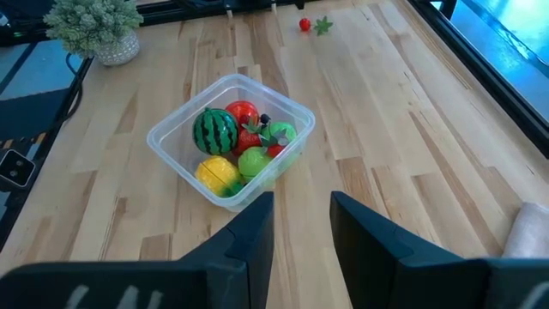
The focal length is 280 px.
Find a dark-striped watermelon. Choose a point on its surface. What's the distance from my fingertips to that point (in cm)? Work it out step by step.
Where the fingertips would meet: at (308, 203), depth: about 10.9 cm
Dark-striped watermelon: at (214, 127), depth: about 36.9 cm
Ahead = object depth - fingertip depth = 36.9 - 10.9 = 26.0 cm
Right of the fingertips: about -9.7 cm
Down from the fingertips: about -5.4 cm
Distance = sqrt(ahead^2 + right^2 + down^2) = sqrt(26.0^2 + (-9.7)^2 + (-5.4)^2) = 28.3 cm
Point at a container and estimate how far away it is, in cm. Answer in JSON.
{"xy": [170, 142], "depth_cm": 40.2}
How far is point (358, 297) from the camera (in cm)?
8.0
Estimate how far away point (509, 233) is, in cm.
32.8
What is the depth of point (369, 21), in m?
0.632
